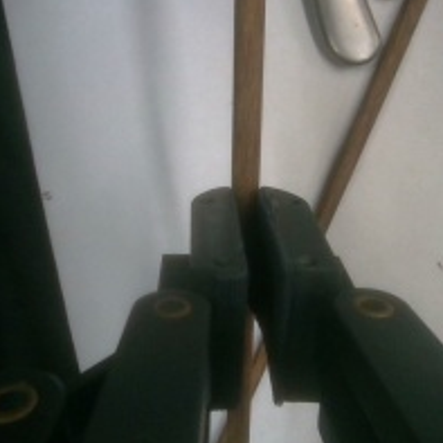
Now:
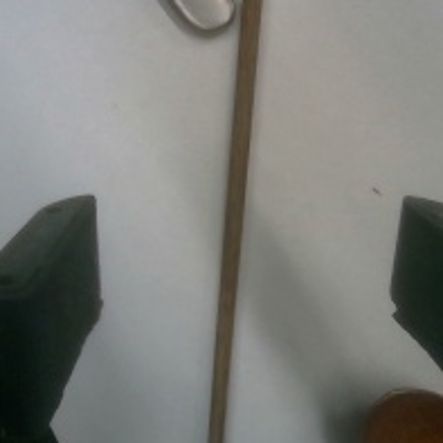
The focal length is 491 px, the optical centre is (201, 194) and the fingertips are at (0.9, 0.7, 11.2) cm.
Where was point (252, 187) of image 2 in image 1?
[335, 226]
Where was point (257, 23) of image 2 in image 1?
[394, 69]
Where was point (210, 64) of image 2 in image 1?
[334, 95]
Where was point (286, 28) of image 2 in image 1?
[417, 84]
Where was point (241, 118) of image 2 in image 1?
[346, 158]
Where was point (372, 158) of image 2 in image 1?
out of view
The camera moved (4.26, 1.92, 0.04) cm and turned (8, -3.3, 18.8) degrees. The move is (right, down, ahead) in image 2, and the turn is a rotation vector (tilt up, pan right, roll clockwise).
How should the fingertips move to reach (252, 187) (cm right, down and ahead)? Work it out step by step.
In image 1: (335, 226)
Lens distortion: small
With the camera's turn undone = (335, 226) rotated by (-8, 3.3, -18.8) degrees = (382, 244)
Shift in x = 382 - 252 = 130 px
Pixels from centre = 382 - 201 = 181 px
Depth = (focal length * move right - pixels from centre * move ahead) / shift = (491 * 4.26 - 181 * 0.04) / 130 = (2091.66 - 7.24) / 130 = 2084.42 / 130 = 16.0 cm
Right of the camera = (x - centre x) * depth / focal length = (252 - 201) * 16.0 / 491 = 1.7 cm
Down from the camera = (y - centre y) * depth / focal length = (187 - 194) * 16.0 / 491 = -0.2 cm
Offset = (right, down, depth) - fingertips = (1.7, -0.2, 16.0) - (0.9, 0.7, 11.2) = (0.8, -0.9, 4.8) cm
Is that point where the fingertips would close? no
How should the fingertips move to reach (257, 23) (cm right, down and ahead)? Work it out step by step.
In image 1: (394, 69)
Lens distortion: small
With the camera's turn undone = (394, 69) rotated by (-8, 3.3, -18.8) degrees = (380, 78)
Shift in x = 380 - 257 = 123 px
Pixels from centre = 380 - 201 = 179 px
Depth = (focal length * move right - pixels from centre * move ahead) / shift = (491 * 4.26 - 179 * 0.04) / 123 = (2091.66 - 7.16) / 123 = 2084.5 / 123 = 16.9 cm
Right of the camera = (x - centre x) * depth / focal length = (257 - 201) * 16.9 / 491 = 1.9 cm
Down from the camera = (y - centre y) * depth / focal length = (23 - 194) * 16.9 / 491 = -5.9 cm
Offset = (right, down, depth) - fingertips = (1.9, -5.9, 16.9) - (0.9, 0.7, 11.2) = (1.0, -6.6, 5.7) cm
Is that point where the fingertips would close? no
